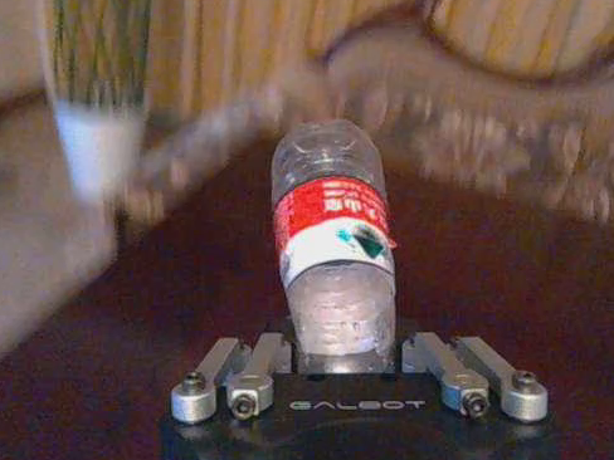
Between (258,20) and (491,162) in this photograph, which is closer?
(491,162)

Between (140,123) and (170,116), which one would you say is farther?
(170,116)

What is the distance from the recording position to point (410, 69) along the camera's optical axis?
1473mm

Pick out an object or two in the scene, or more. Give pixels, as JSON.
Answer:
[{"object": "clear plastic bottle", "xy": [334, 249]}]

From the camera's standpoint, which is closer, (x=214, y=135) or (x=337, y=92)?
(x=214, y=135)

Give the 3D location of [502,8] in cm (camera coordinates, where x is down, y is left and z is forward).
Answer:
(-85.1, -74.9, 184.5)

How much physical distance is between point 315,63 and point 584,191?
880 millimetres

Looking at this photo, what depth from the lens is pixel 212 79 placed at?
7.561 ft

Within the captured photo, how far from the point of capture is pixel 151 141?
2286mm

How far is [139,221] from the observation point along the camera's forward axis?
2.876 feet

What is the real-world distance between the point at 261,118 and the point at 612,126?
38.74 inches

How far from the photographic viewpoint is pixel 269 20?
2.115 meters

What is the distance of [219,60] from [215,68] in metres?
0.044

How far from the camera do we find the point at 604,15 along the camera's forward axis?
68.55 inches

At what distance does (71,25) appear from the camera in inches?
63.92

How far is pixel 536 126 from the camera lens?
1.318 metres

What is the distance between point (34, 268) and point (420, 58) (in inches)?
51.98

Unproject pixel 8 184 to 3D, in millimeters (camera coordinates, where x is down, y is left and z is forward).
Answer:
(-171, 1110, 1843)
